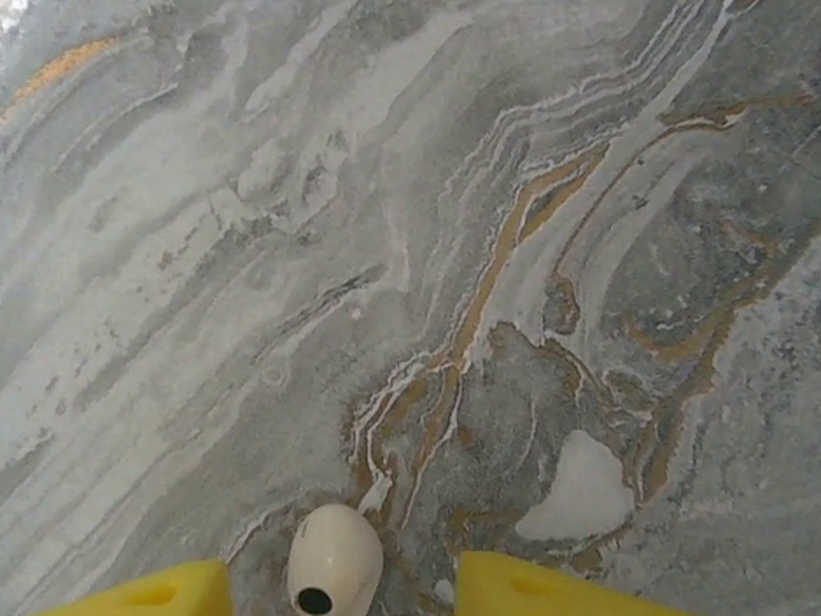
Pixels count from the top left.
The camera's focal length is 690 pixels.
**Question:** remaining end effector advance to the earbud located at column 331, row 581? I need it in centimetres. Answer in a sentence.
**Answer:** Only counting the approach direction, the earbud located at column 331, row 581 is forward of the fingertip plane by 0.7 centimetres.

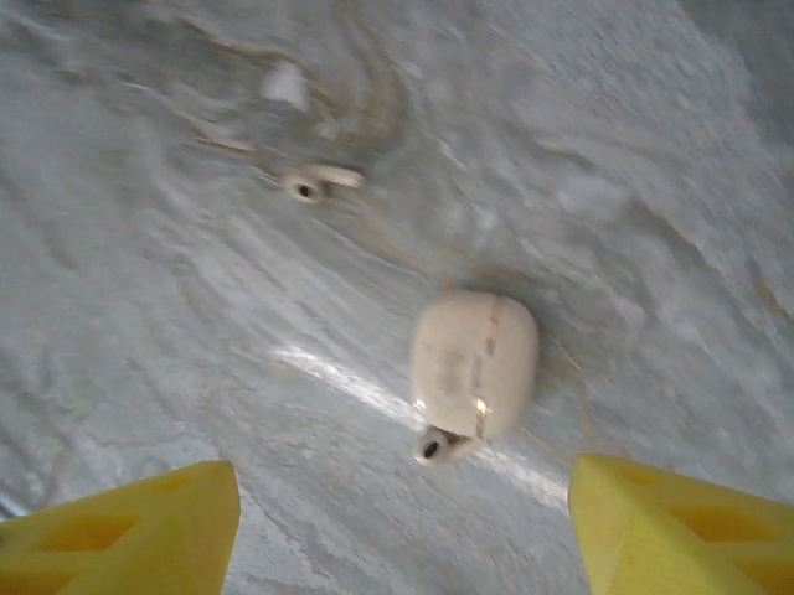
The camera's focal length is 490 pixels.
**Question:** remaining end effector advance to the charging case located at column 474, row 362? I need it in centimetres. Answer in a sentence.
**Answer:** Only counting the approach direction, the charging case located at column 474, row 362 is forward of the fingertip plane by 7.3 centimetres.

